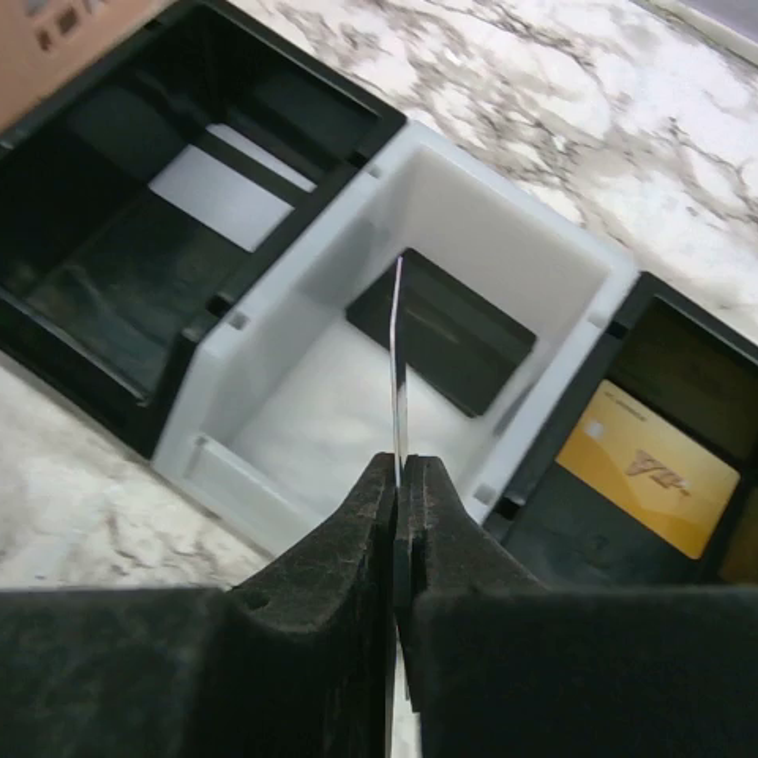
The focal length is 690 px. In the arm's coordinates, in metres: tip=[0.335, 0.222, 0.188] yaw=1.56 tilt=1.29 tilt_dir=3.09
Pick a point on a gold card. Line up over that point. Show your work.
Gold card: at (640, 461)
Spot straight below the gripper: (360, 579)
Error right in the picture ≈ 0.137 m
Error up in the picture ≈ 0.057 m
Picture right, in the arm's axes = (cos(yaw), sin(yaw)) = (cos(1.56), sin(1.56)) = (0.011, 1.000)
Picture up, in the arm's axes = (-sin(yaw), cos(yaw)) = (-1.000, 0.011)
Move = error right × picture right + error up × picture up = 0.137 × (0.011, 1.000) + 0.057 × (-1.000, 0.011) = (-0.055, 0.138) m
New position = tip + move = (0.335, 0.222) + (-0.055, 0.138) = (0.280, 0.360) m
Length of the move = √((-0.055)² + 0.138²) = 0.149 m
Lined up to begin with (within 0.02 m)? 0.149 ≥ 0.02, so no
